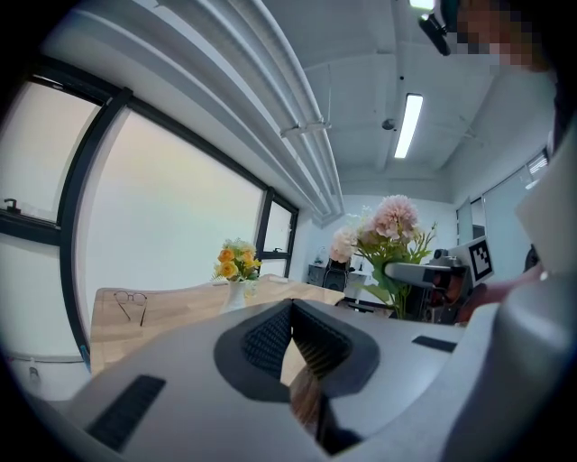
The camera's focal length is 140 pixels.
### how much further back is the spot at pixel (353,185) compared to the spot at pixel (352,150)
~0.5 m

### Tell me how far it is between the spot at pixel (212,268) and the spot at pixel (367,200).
~3.4 m

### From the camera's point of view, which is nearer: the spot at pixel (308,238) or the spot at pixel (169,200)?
the spot at pixel (169,200)

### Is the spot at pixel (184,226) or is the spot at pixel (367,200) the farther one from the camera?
the spot at pixel (367,200)

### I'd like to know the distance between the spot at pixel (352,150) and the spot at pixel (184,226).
~3.5 m

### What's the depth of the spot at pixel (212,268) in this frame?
~1.2 m

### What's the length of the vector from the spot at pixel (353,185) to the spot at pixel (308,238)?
~2.0 m

